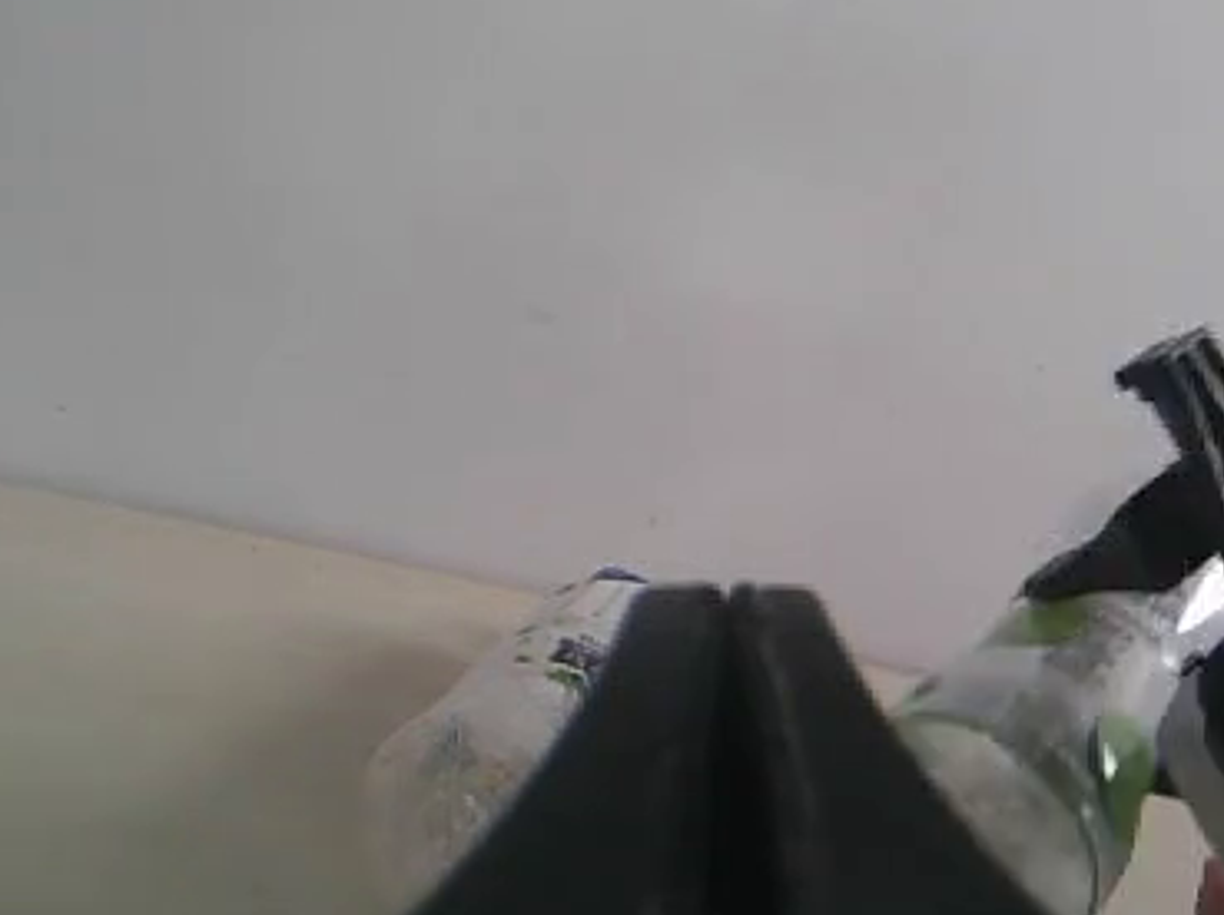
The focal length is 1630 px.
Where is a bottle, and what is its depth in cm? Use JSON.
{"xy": [446, 774], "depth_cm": 48.8}
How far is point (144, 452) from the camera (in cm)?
67.8
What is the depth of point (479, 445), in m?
0.710
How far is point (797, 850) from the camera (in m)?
0.081
